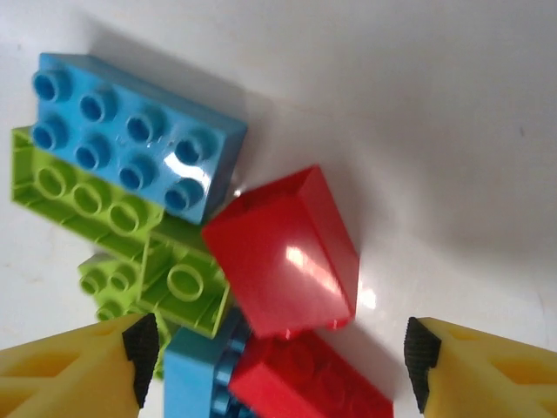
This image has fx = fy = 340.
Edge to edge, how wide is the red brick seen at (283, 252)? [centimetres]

4.0

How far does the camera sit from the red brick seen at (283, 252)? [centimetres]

9.1

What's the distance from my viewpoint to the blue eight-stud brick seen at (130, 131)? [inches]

3.9

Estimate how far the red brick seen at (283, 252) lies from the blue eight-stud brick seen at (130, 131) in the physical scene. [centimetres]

5.6

